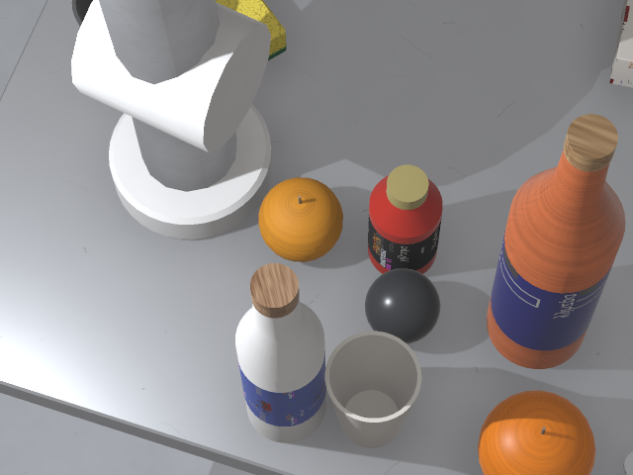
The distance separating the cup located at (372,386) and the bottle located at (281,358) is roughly 6.5 inches.
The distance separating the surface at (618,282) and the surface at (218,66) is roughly 14.7 inches.
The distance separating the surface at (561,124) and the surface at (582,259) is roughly 11.2 inches.
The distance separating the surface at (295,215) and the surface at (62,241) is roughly 7.6 inches.
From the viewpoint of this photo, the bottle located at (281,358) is 40.4 inches away.
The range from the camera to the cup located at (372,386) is 46.2 inches.
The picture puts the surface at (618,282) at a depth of 47.9 inches.
